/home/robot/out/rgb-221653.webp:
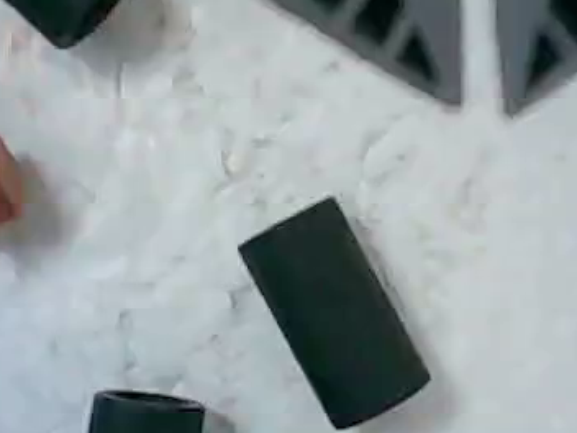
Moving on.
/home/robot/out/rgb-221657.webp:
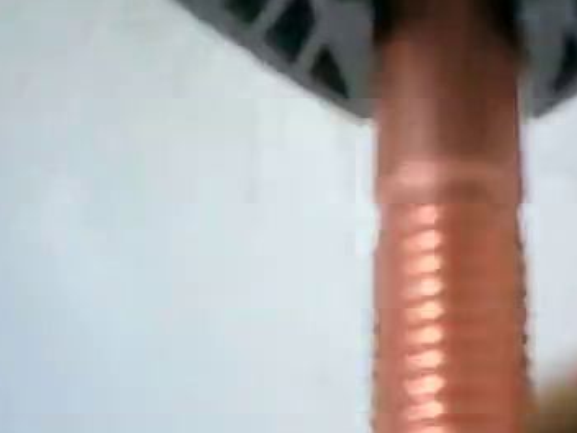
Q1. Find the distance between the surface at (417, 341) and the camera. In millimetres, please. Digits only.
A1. 83

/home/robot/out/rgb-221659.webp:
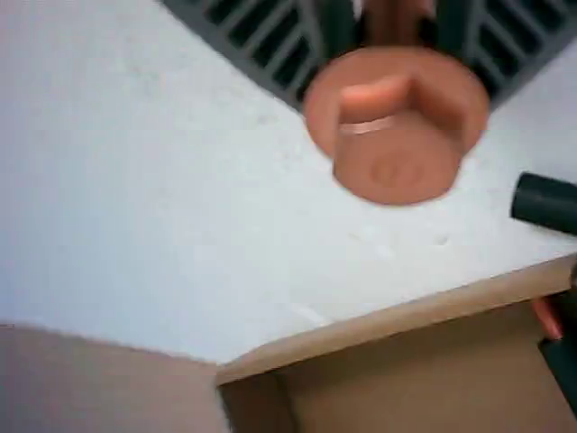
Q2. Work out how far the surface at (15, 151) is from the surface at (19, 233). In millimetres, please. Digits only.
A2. 52

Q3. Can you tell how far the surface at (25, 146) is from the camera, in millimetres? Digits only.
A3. 260

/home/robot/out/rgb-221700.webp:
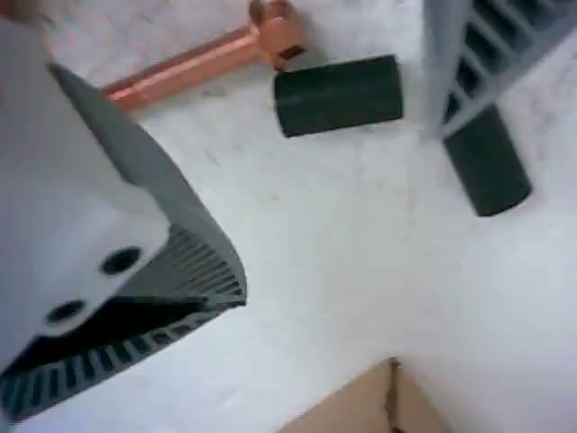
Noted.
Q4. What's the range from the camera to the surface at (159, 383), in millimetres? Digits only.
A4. 214

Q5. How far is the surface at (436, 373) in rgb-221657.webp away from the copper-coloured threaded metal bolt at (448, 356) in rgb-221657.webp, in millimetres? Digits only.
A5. 2

